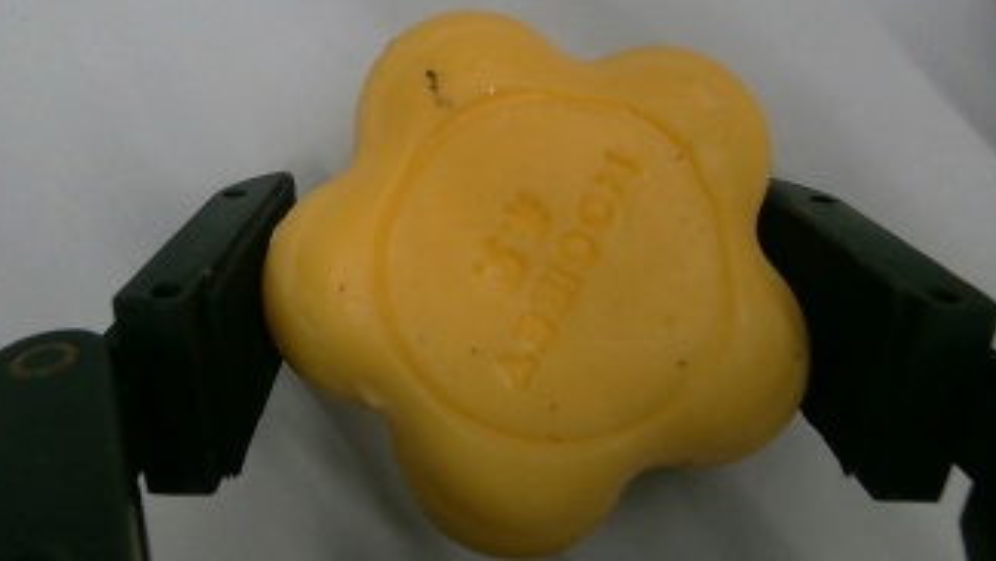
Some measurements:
To fit around the yellow soap bar at 528,292, the fingers should spread 54 millimetres.
The yellow soap bar at 528,292 sits 63 millimetres from the camera.
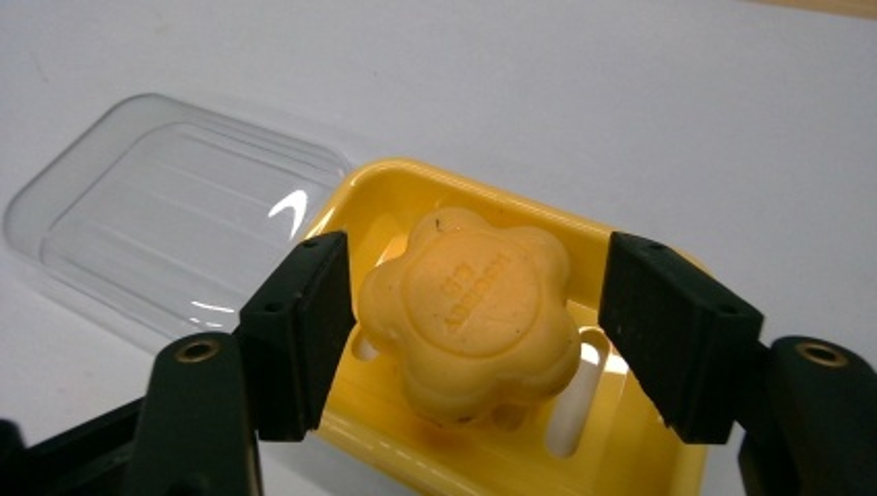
To fit around the flower-shaped orange-yellow soap bar at 464,315, the fingers should spread 57 millimetres.
The lid at 162,215 sits 203 millimetres from the camera.
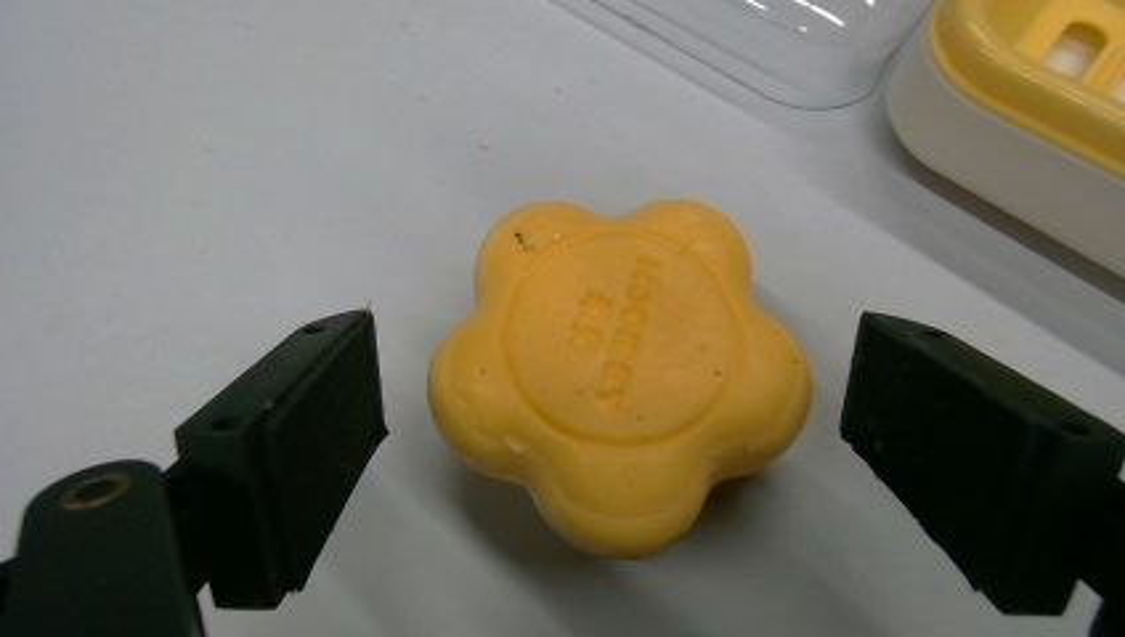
The yellow soap bar at 619,378 sits 91 millimetres from the camera.
